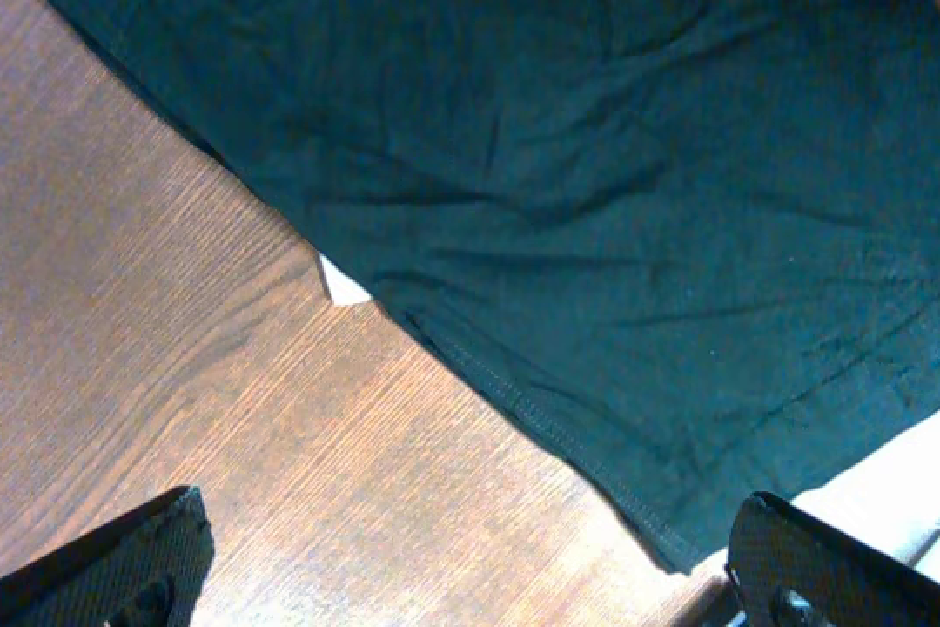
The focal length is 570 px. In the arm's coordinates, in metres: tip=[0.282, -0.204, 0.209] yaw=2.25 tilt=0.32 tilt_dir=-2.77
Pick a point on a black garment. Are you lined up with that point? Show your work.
Black garment: at (671, 202)
Going straight down, the gripper lands at: (433, 327)
Gap right in the picture ≈ 0.129 m
Gap up in the picture ≈ 0.066 m
Picture right, in the arm's axes = (cos(yaw), sin(yaw)) = (cos(2.25), sin(2.25)) = (-0.628, 0.778)
Picture up, in the arm's axes = (-sin(yaw), cos(yaw)) = (-0.778, -0.628)
Move = gap right × picture right + gap up × picture up = 0.129 × (-0.628, 0.778) + 0.066 × (-0.778, -0.628) = (-0.132, 0.059) m
New position = tip + move = (0.282, -0.204) + (-0.132, 0.059) = (0.150, -0.145) m
Distance to move = √((-0.132)² + 0.059²) = 0.145 m
Lined up (within 0.02 m)? 0.145 ≥ 0.02, so no
